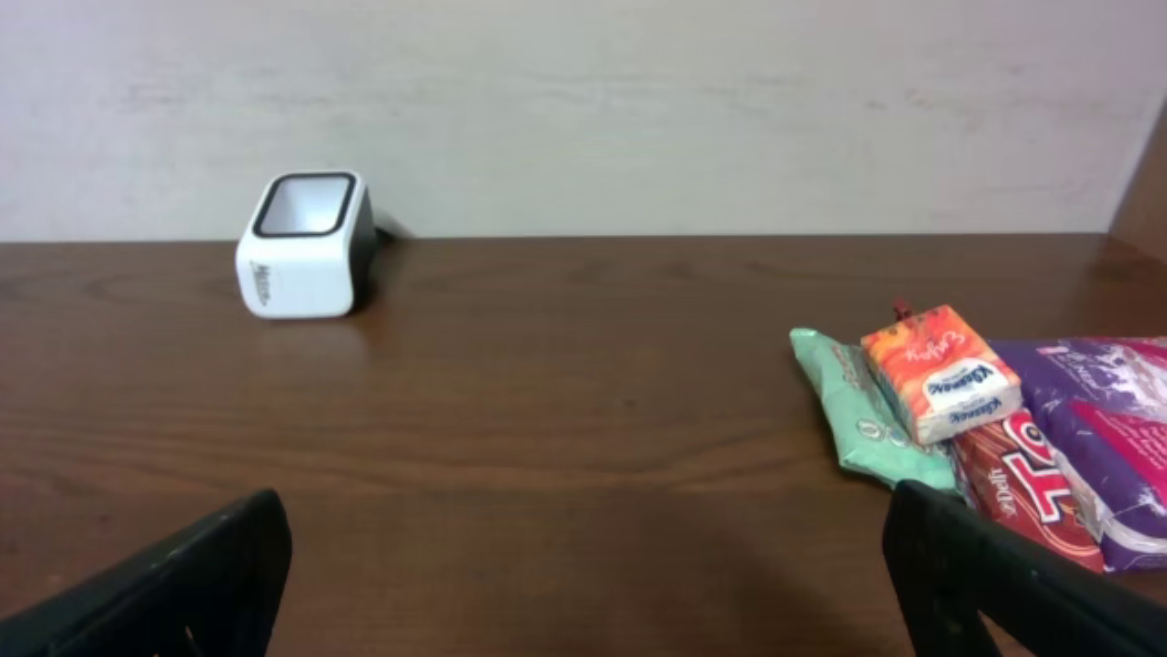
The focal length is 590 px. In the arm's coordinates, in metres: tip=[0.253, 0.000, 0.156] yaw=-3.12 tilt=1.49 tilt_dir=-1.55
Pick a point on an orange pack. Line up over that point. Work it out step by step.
Orange pack: at (950, 384)
Spot straight below the gripper: below the image
Gap right in the image: about 0.190 m
Gap up in the image: about 0.189 m
Image right, in the arm's axes = (cos(yaw), sin(yaw)) = (cos(-3.12), sin(-3.12)) = (-1.000, -0.022)
Image up, in the arm's axes = (-sin(yaw), cos(yaw)) = (0.022, -1.000)
Move = gap right * image right + gap up * image up = 0.190 * (-1.000, -0.022) + 0.189 * (0.022, -1.000) = (-0.186, -0.193) m
New position = tip + move = (0.253, 0.000) + (-0.186, -0.193) = (0.067, -0.193) m
Distance to move = sqrt((-0.186)^2 + (-0.193)^2) = 0.268 m
Lined up to begin with (within 0.02 m)? 0.268 >= 0.02, so no
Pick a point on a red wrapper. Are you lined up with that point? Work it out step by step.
Red wrapper: at (1014, 484)
Spot straight below the gripper: below the image
Gap right in the image: about 0.204 m
Gap up in the image: about 0.144 m
Image right, in the arm's axes = (cos(yaw), sin(yaw)) = (cos(-3.12), sin(-3.12)) = (-1.000, -0.022)
Image up, in the arm's axes = (-sin(yaw), cos(yaw)) = (0.022, -1.000)
Move = gap right * image right + gap up * image up = 0.204 * (-1.000, -0.022) + 0.144 * (0.022, -1.000) = (-0.201, -0.148) m
New position = tip + move = (0.253, 0.000) + (-0.201, -0.148) = (0.052, -0.148) m
Distance to move = sqrt((-0.201)^2 + (-0.148)^2) = 0.250 m
Lined up (within 0.02 m)? 0.250 >= 0.02, so no
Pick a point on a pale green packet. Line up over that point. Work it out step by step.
Pale green packet: at (877, 449)
Spot straight below the gripper: below the image
Gap right in the image: about 0.153 m
Gap up in the image: about 0.175 m
Image right, in the arm's axes = (cos(yaw), sin(yaw)) = (cos(-3.12), sin(-3.12)) = (-1.000, -0.022)
Image up, in the arm's axes = (-sin(yaw), cos(yaw)) = (0.022, -1.000)
Move = gap right * image right + gap up * image up = 0.153 * (-1.000, -0.022) + 0.175 * (0.022, -1.000) = (-0.149, -0.178) m
New position = tip + move = (0.253, 0.000) + (-0.149, -0.178) = (0.104, -0.178) m
Distance to move = sqrt((-0.149)^2 + (-0.178)^2) = 0.232 m
Lined up to begin with (within 0.02 m)? 0.232 >= 0.02, so no
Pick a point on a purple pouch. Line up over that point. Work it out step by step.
Purple pouch: at (1091, 376)
Spot straight below the gripper: below the image
Gap right in the image: about 0.272 m
Gap up in the image: about 0.198 m
Image right, in the arm's axes = (cos(yaw), sin(yaw)) = (cos(-3.12), sin(-3.12)) = (-1.000, -0.022)
Image up, in the arm's axes = (-sin(yaw), cos(yaw)) = (0.022, -1.000)
Move = gap right * image right + gap up * image up = 0.272 * (-1.000, -0.022) + 0.198 * (0.022, -1.000) = (-0.268, -0.204) m
New position = tip + move = (0.253, 0.000) + (-0.268, -0.204) = (-0.015, -0.204) m
Distance to move = sqrt((-0.268)^2 + (-0.204)^2) = 0.337 m
Lined up to begin with (within 0.02 m)? 0.337 >= 0.02, so no
